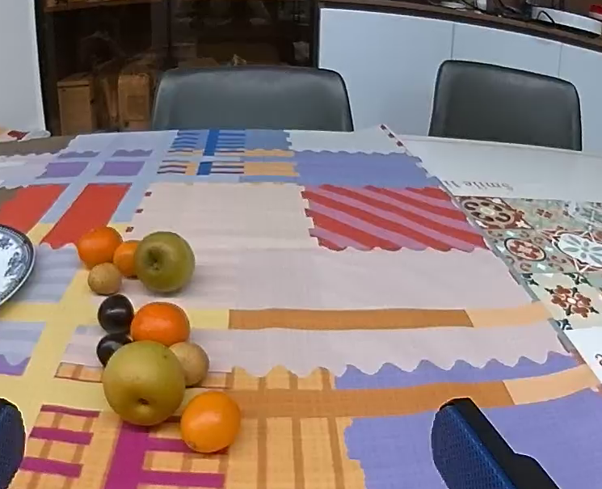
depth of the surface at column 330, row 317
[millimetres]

382

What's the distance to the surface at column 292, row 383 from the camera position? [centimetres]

31.5

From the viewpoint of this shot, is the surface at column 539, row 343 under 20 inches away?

yes

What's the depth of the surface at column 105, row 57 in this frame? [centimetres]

142.0

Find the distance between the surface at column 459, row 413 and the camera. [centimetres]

10.0

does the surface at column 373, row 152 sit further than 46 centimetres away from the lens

yes

